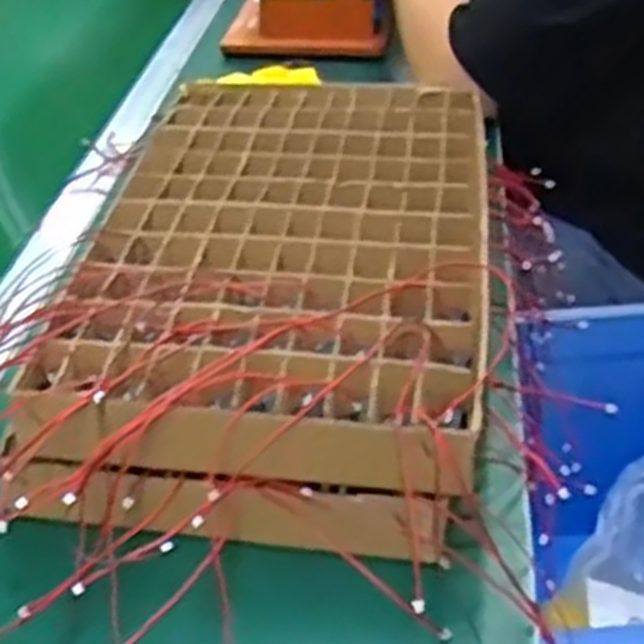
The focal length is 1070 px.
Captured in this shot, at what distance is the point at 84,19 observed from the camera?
1808 millimetres

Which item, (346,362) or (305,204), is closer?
(346,362)

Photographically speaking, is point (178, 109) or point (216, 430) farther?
point (178, 109)

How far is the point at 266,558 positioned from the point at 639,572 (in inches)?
24.53

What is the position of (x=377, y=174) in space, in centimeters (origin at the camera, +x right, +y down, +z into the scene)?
(4.0, -10.6, 77.4)

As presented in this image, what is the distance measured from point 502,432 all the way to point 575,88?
0.692 m

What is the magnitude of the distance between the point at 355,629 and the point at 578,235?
0.709 meters

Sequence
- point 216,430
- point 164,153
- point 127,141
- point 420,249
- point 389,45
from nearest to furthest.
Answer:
point 216,430 < point 420,249 < point 164,153 < point 127,141 < point 389,45

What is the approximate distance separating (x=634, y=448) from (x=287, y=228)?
0.586m

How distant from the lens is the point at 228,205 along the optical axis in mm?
727

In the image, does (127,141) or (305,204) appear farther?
(127,141)

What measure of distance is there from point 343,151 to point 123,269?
230 mm

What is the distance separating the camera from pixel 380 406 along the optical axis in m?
0.562

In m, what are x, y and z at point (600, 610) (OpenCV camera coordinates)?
(0.268, 0.278, 1.043)

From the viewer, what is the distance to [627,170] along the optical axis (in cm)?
125.6

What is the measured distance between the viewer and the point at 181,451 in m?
0.560

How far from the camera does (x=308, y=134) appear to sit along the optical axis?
2.719 ft

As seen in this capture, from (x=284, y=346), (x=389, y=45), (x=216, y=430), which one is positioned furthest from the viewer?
(x=389, y=45)

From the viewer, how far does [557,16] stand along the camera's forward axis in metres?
1.152

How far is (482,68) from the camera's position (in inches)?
49.29

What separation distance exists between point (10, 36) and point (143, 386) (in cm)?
141.0

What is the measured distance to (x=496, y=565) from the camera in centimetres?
54.7

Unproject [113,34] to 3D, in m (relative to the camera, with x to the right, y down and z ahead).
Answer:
(-0.358, -0.494, 1.829)
